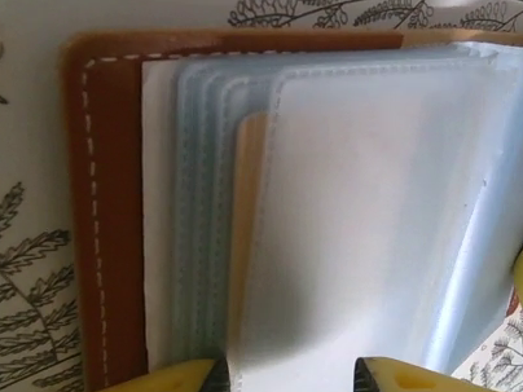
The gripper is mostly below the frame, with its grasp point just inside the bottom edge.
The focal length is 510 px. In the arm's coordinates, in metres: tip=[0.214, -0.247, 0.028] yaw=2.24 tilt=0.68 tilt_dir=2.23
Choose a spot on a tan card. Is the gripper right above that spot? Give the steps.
Tan card: at (245, 207)
Spot straight below the gripper: (277, 368)
Gap right in the image ≈ -0.006 m
Gap up in the image ≈ 0.037 m
Image right, in the arm's axes = (cos(yaw), sin(yaw)) = (cos(2.24), sin(2.24)) = (-0.620, 0.784)
Image up, in the arm's axes = (-sin(yaw), cos(yaw)) = (-0.784, -0.620)
Move = gap right × image right + gap up × image up = -0.006 × (-0.620, 0.784) + 0.037 × (-0.784, -0.620) = (-0.025, -0.028) m
Goal = tip + move = (0.214, -0.247) + (-0.025, -0.028) = (0.189, -0.275) m
Distance to move = √((-0.025)² + (-0.028)²) = 0.038 m
Lined up (within 0.02 m)? 0.038 ≥ 0.02, so no
